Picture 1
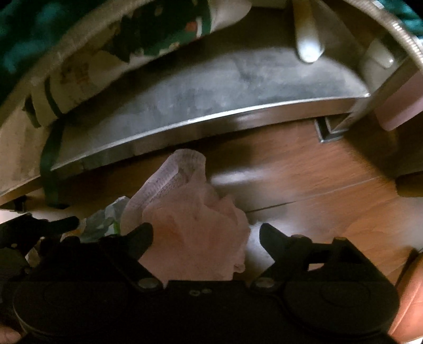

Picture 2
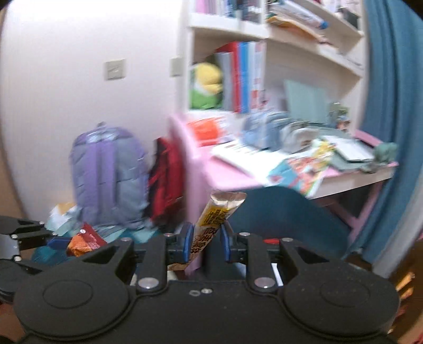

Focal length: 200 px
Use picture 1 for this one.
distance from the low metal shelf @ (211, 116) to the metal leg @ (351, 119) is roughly 14.2 cm
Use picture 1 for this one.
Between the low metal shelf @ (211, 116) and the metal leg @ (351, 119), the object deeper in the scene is the metal leg.
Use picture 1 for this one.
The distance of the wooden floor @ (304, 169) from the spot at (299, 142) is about 3.1 cm.
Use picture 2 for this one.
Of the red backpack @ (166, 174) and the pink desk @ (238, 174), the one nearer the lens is the pink desk.
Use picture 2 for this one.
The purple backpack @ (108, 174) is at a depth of 68.9 cm.
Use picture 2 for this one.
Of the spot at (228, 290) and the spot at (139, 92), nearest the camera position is the spot at (228, 290).
